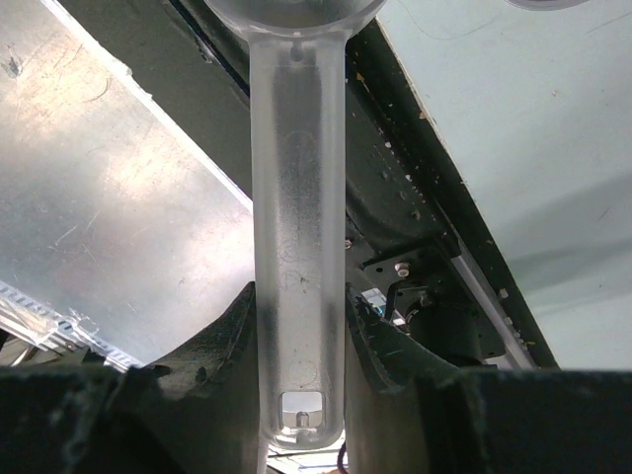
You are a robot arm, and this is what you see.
Operator: Estimate the distance from the camera to the spot at pixel x=280, y=219.
Robot: 117 millimeters
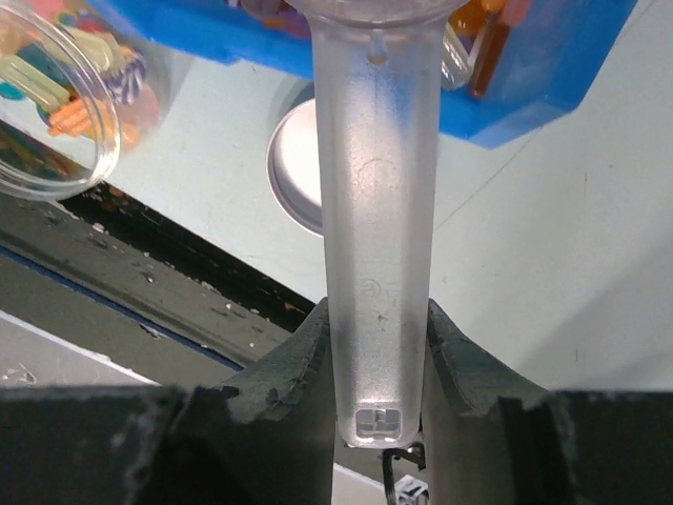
Operator: Estimate the distance from the camera to the spot at pixel x=510, y=374.
Robot: 82 millimeters
